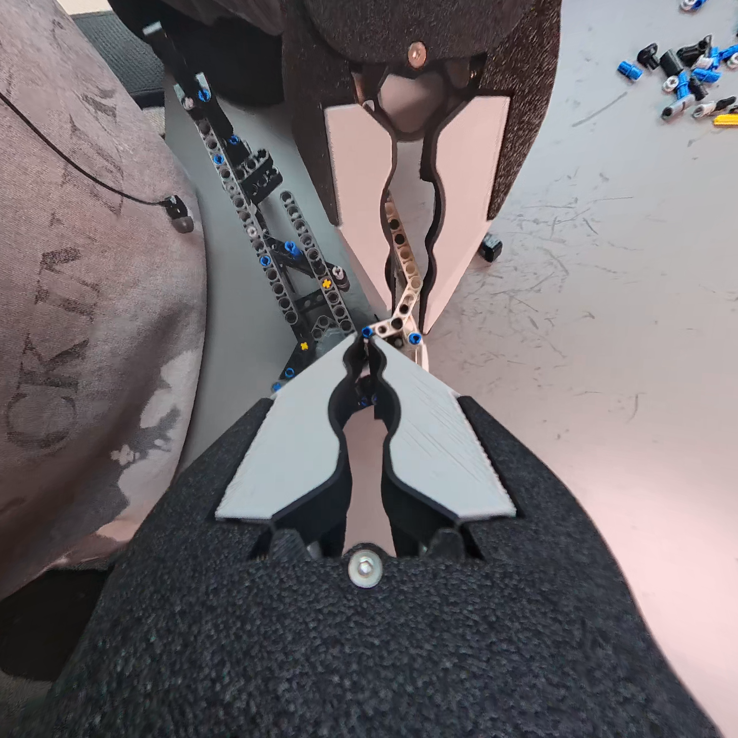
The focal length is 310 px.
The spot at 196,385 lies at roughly 21.5 cm from the camera.
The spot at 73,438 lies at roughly 16.2 cm from the camera.
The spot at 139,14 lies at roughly 22.0 cm from the camera.
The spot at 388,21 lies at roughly 9.6 cm from the camera.
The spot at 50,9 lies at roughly 15.7 cm from the camera.
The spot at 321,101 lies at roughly 11.1 cm from the camera.
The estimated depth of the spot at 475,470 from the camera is 7.3 cm.
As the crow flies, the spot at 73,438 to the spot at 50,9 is 21.9 cm.
